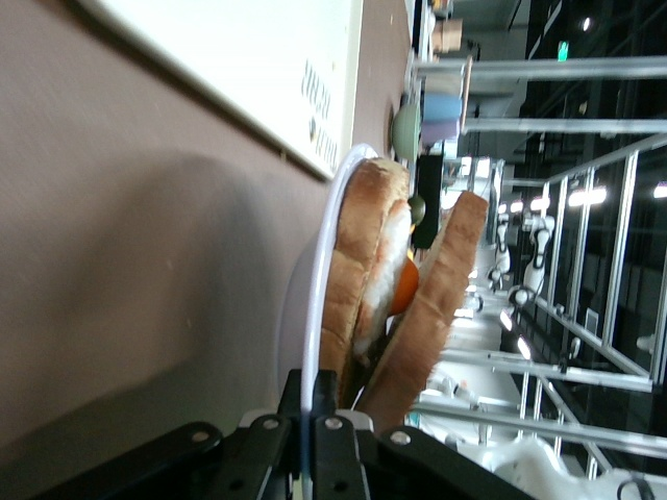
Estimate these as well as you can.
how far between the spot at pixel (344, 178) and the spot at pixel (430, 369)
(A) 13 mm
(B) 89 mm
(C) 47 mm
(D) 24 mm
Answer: (B) 89 mm
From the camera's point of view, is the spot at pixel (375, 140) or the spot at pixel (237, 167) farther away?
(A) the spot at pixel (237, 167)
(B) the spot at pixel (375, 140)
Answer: (B) the spot at pixel (375, 140)
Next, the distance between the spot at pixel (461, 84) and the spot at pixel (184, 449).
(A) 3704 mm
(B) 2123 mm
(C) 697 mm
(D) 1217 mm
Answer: (D) 1217 mm
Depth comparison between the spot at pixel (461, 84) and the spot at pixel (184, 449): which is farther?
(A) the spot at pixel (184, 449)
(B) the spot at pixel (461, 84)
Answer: (B) the spot at pixel (461, 84)
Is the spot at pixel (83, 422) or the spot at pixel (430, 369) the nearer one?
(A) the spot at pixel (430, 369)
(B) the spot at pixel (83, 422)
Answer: (B) the spot at pixel (83, 422)
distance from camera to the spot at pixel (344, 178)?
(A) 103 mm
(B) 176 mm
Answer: (B) 176 mm
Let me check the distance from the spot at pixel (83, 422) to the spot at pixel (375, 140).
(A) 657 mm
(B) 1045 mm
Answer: (A) 657 mm
